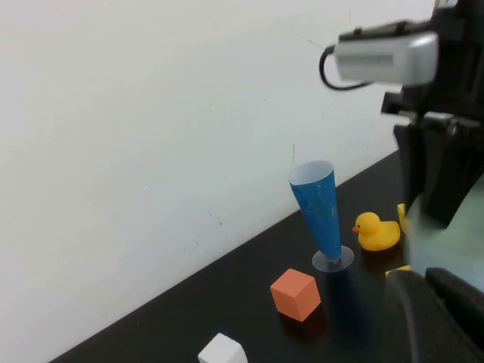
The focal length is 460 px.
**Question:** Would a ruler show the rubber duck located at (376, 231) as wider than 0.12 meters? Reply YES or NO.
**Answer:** NO

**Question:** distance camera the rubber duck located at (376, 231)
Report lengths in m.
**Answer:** Roughly 0.577 meters.

